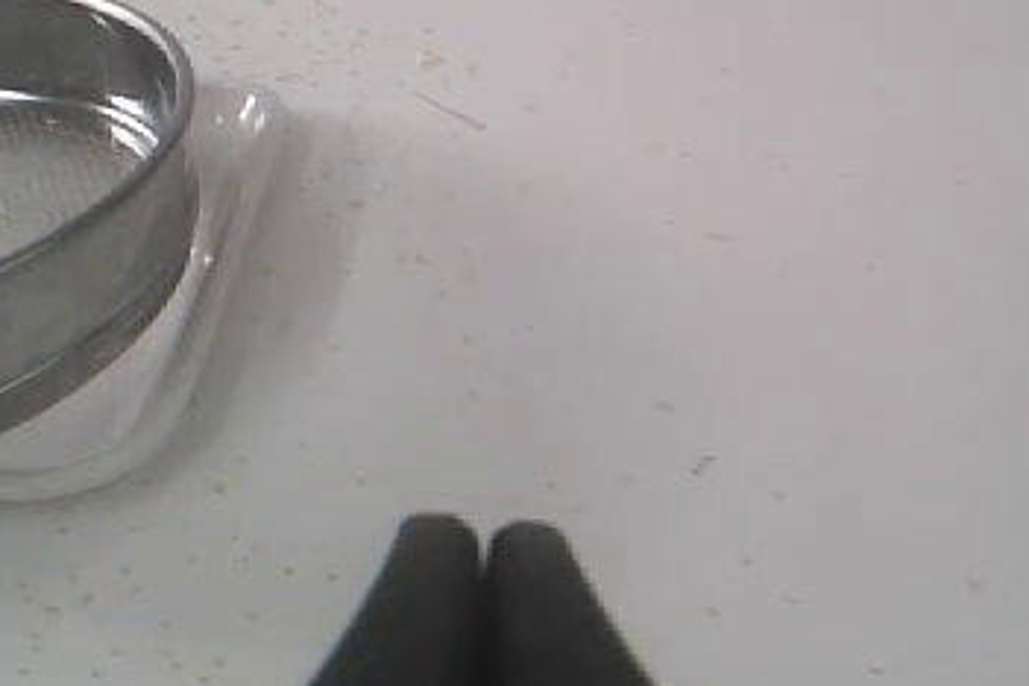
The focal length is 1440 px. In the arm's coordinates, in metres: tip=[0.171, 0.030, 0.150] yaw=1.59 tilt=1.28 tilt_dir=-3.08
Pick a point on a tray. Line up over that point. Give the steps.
Tray: at (209, 288)
Going straight down, the gripper lands: below the picture
Gap right in the picture ≈ -0.091 m
Gap up in the picture ≈ 0.245 m
Picture right, in the arm's axes = (cos(yaw), sin(yaw)) = (cos(1.59), sin(1.59)) = (-0.019, 1.000)
Picture up, in the arm's axes = (-sin(yaw), cos(yaw)) = (-1.000, -0.019)
Move = gap right * picture right + gap up * picture up = -0.091 * (-0.019, 1.000) + 0.245 * (-1.000, -0.019) = (-0.243, -0.096) m
New position = tip + move = (0.171, 0.030) + (-0.243, -0.096) = (-0.072, -0.066) m
Length of the move = sqrt((-0.243)^2 + (-0.096)^2) = 0.261 m
Lined up to begin with (within 0.02 m)? 0.261 >= 0.02, so no
